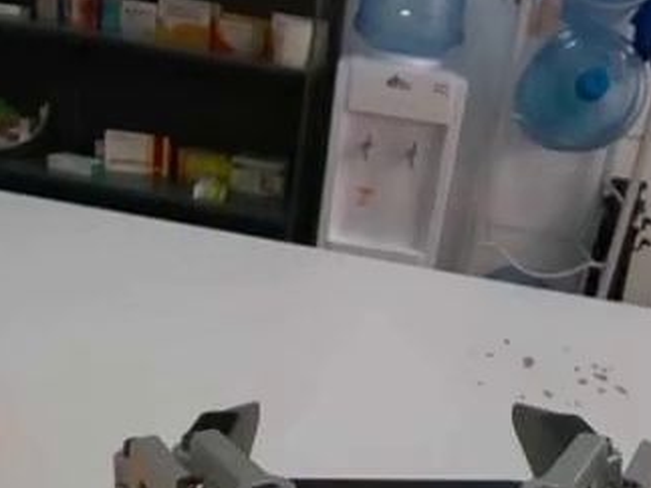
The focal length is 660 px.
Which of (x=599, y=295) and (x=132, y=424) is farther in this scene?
(x=599, y=295)

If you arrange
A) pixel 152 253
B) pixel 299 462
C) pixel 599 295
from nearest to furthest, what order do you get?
pixel 299 462 → pixel 152 253 → pixel 599 295

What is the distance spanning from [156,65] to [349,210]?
76.4 centimetres

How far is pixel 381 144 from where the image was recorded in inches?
61.53

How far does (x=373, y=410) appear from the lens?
1.377 ft

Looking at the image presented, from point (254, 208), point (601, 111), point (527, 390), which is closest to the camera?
point (527, 390)

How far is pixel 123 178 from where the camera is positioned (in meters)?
1.894

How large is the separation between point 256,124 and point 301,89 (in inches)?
6.65

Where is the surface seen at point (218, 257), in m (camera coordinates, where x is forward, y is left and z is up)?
(0.615, 0.098, -0.012)

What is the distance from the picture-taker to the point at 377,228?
5.446 ft

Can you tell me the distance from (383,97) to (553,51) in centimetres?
40.4

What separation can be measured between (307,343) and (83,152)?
5.870 ft

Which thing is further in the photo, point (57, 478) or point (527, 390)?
point (527, 390)

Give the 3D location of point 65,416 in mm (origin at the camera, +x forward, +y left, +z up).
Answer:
(381, 148, -99)

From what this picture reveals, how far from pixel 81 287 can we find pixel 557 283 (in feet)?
5.073

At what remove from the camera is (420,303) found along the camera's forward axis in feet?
1.876

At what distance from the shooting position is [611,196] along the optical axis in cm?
181.3

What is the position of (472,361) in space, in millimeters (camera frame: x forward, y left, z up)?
(488, -111, -88)

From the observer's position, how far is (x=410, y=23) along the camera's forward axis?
60.66 inches

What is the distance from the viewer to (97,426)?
0.377m

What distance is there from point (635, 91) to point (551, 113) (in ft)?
0.592

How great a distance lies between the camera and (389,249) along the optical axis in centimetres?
166.0
